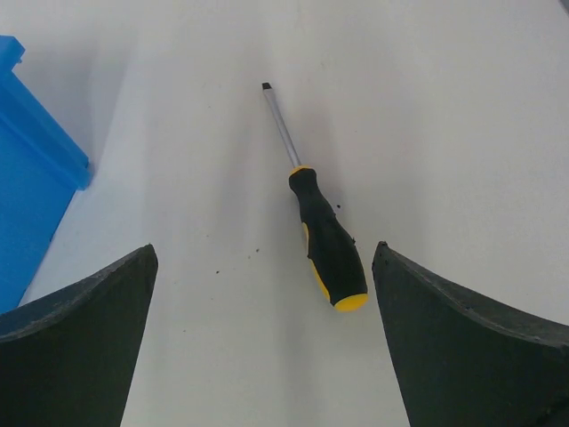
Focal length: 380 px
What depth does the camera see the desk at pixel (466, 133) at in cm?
28.6
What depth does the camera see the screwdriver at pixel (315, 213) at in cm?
24.4
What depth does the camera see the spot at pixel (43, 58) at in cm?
38.2
